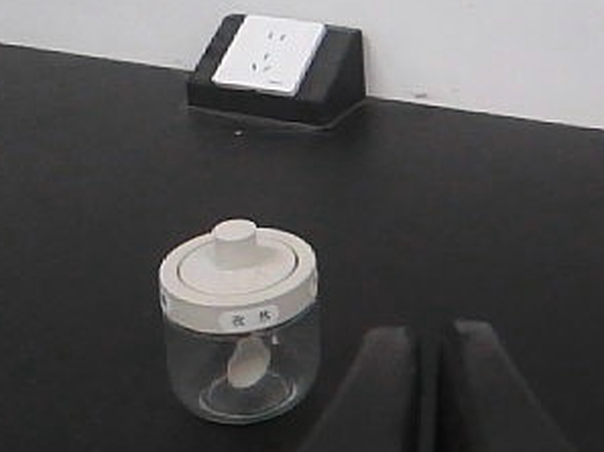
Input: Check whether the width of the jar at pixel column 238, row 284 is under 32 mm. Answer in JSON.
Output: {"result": false}
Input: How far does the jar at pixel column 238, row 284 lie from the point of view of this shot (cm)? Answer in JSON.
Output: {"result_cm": 49.9}
